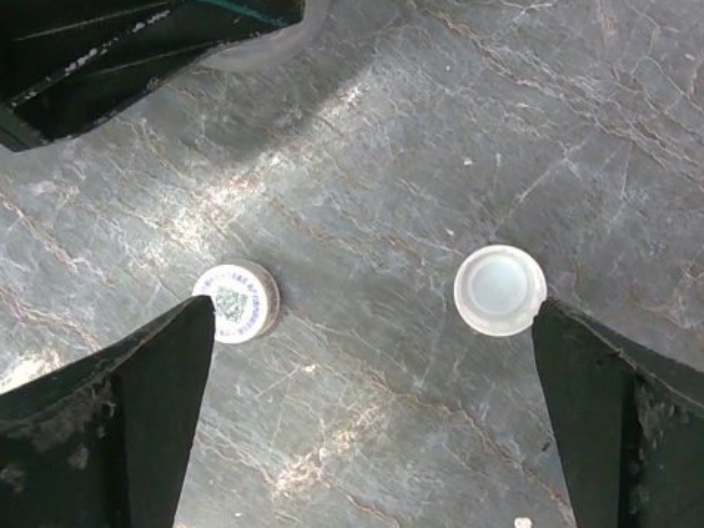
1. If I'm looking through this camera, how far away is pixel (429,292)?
Around 0.212 m.
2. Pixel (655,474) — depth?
Around 0.085 m.
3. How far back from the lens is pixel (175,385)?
Around 0.124 m.
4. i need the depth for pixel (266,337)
Around 0.224 m.
